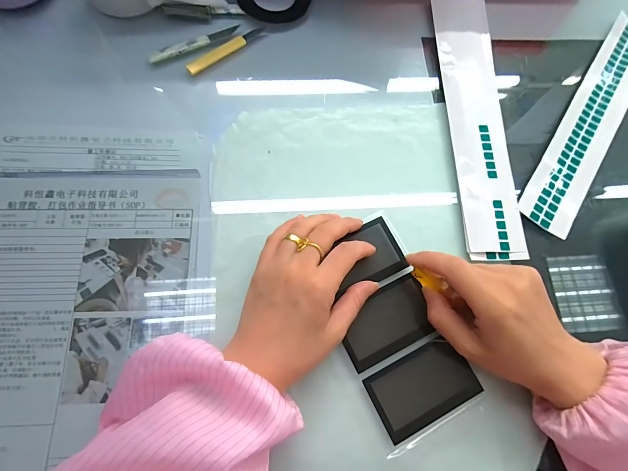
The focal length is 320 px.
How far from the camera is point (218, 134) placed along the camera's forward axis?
324 millimetres

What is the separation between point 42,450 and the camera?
23.9 centimetres

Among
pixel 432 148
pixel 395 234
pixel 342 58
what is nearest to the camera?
pixel 395 234

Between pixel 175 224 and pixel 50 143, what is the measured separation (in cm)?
15.1

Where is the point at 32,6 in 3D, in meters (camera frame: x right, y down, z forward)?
(-0.308, -0.250, 0.355)

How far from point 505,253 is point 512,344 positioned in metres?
0.10

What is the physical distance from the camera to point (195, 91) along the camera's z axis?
0.33 meters

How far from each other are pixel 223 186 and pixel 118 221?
0.10 meters

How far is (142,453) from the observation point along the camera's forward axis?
0.19 m

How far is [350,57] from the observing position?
368 millimetres

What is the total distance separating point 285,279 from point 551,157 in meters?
0.29

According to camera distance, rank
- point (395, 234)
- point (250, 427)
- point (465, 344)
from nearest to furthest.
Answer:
point (250, 427) → point (465, 344) → point (395, 234)

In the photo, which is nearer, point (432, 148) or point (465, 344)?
point (465, 344)

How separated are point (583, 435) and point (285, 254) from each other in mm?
233

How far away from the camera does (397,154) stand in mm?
328

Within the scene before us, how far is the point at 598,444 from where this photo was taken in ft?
0.68

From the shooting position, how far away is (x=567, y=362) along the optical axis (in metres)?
0.23

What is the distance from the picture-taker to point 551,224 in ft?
1.00

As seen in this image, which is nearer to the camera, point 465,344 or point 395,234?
point 465,344

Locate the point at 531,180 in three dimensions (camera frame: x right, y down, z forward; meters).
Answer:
(0.211, -0.053, 0.315)

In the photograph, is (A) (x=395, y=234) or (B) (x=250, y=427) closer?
(B) (x=250, y=427)

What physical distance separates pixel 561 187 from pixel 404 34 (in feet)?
0.77

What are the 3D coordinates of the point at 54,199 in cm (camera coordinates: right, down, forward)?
(-23.7, -3.3, 29.6)
